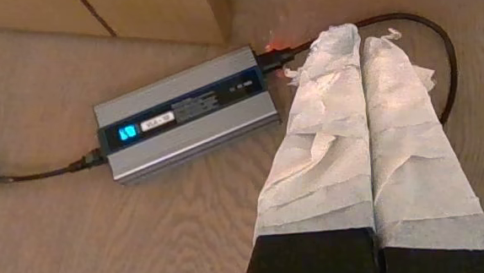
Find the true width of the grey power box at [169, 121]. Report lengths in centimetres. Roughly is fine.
Probably around 11 centimetres.
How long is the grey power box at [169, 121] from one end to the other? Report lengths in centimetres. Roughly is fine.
It measures roughly 22 centimetres.
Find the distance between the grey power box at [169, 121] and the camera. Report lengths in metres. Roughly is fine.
0.70 metres or so.
